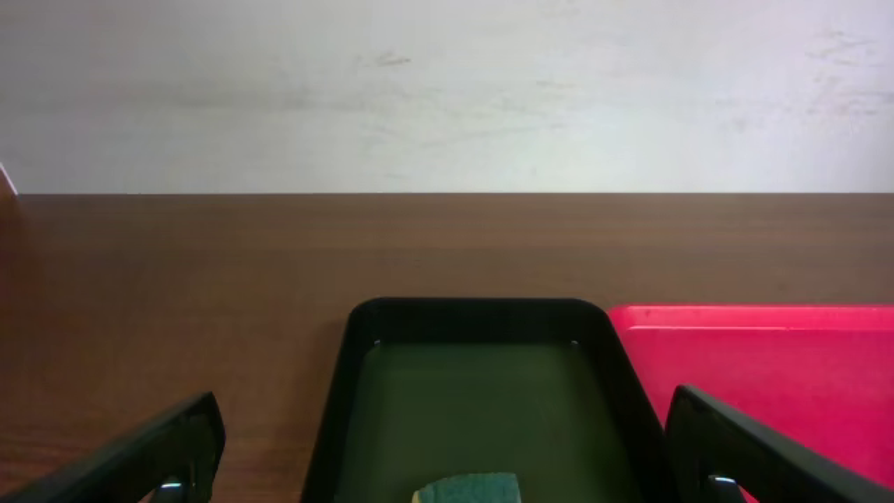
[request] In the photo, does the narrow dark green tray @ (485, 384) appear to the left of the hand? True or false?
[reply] false
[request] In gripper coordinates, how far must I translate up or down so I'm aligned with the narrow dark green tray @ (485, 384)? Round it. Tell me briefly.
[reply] Shift 0.15 m down.
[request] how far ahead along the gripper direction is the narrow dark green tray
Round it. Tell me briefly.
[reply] 0.17 m along the approach axis.
